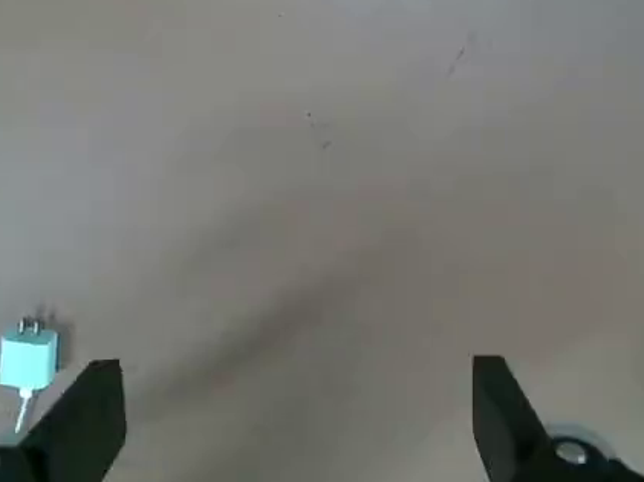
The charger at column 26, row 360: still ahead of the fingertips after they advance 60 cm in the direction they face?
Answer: No
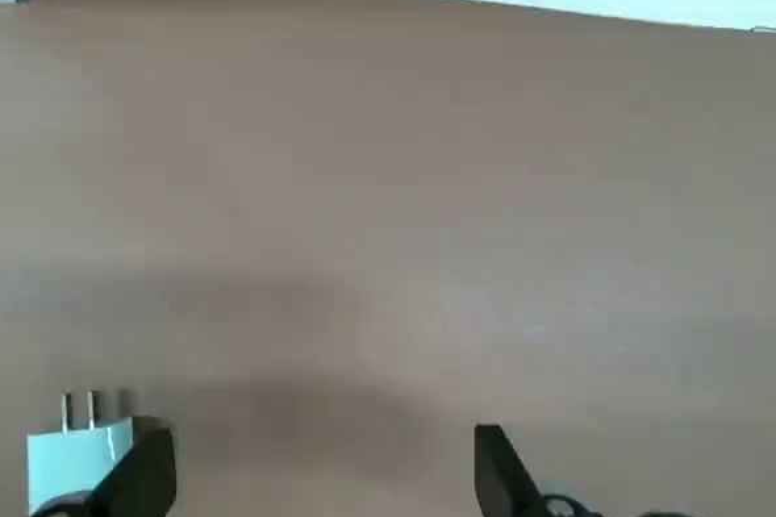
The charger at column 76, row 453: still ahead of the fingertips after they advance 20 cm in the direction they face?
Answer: No
